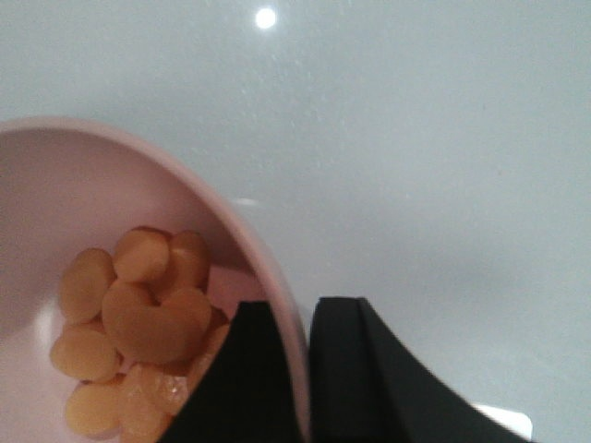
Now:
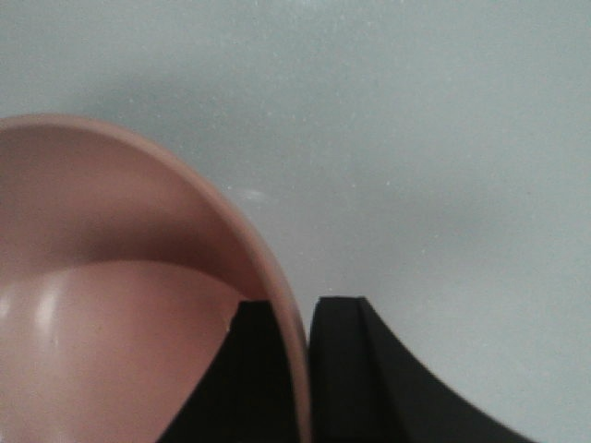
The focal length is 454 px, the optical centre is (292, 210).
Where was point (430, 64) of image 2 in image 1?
[359, 71]
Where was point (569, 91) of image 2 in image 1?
[509, 56]
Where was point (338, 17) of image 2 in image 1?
[254, 53]
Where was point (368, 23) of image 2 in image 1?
[286, 50]
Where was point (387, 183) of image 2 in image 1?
[349, 203]
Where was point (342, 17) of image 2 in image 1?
[258, 51]
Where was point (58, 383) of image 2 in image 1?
out of view
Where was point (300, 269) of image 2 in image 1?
hidden
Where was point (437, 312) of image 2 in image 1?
[442, 327]
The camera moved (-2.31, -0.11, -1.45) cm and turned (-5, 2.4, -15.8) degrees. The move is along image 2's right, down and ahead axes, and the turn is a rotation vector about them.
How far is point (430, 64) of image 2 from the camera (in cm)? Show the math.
Same point in image 1: (359, 71)
Lens distortion: small
Without the rotation = (359, 71) rotated by (5, -2.4, 15.8) degrees = (383, 50)
Parallax in x = 383 - 430 = -47 px
Pixels from centre = 383 - 292 = 91 px
Depth = (focal length * move right - pixels from centre * move ahead) / parallax = (454 * (-2.31) - 91 * (-1.45)) / (-47) = (-1048.74 - (-131.95)) / (-47) = -916.79 / (-47) = 19.5 cm
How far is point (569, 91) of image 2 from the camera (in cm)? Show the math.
Same point in image 1: (509, 56)
Lens distortion: small
Without the rotation = (509, 56) rotated by (5, -2.4, 15.8) degrees = (531, 78)
Parallax in x = 531 - 569 = -38 px
Pixels from centre = 531 - 292 = 239 px
Depth = (focal length * move right - pixels from centre * move ahead) / parallax = (454 * (-2.31) - 239 * (-1.45)) / (-38) = (-1048.74 - (-346.55)) / (-38) = -702.19 / (-38) = 18.5 cm
